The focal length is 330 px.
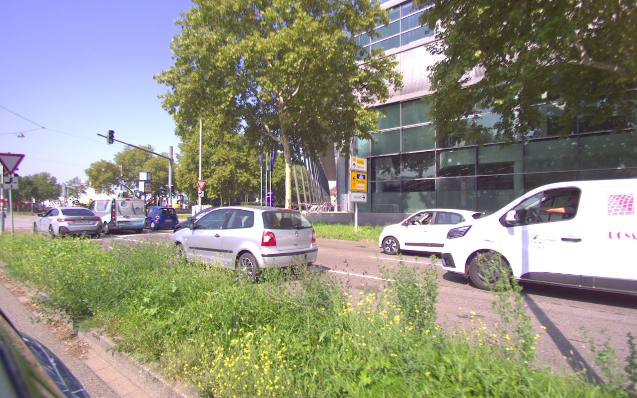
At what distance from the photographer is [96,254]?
290 inches

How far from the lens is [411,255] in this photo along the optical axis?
37.1 feet

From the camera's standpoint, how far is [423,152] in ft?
94.8

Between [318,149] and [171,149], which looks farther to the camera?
[171,149]

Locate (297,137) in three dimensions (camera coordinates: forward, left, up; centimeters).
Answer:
(2366, 116, 422)

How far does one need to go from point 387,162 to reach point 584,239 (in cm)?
2620

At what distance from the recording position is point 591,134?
58.4 ft

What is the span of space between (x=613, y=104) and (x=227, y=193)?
59.0 m

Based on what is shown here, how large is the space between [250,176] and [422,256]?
4474 cm

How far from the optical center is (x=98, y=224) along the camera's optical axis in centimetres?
1458

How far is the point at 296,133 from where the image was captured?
22421 millimetres

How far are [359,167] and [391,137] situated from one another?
15601mm

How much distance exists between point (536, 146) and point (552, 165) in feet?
19.2

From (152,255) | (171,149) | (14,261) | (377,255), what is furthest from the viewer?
(171,149)

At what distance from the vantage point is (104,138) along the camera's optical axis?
20293 mm

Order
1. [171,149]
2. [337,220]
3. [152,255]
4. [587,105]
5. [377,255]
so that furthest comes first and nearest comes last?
[337,220] → [171,149] → [587,105] → [377,255] → [152,255]

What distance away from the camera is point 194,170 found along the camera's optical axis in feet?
160

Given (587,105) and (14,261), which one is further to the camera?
(587,105)

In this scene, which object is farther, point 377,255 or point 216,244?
point 377,255

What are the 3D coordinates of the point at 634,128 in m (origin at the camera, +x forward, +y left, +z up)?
(16.76, -16.24, 3.41)

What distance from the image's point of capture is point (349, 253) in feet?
38.2

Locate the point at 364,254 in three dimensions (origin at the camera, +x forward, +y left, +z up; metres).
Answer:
(11.23, -1.72, -1.88)

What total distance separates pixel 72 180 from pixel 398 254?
86.5 meters
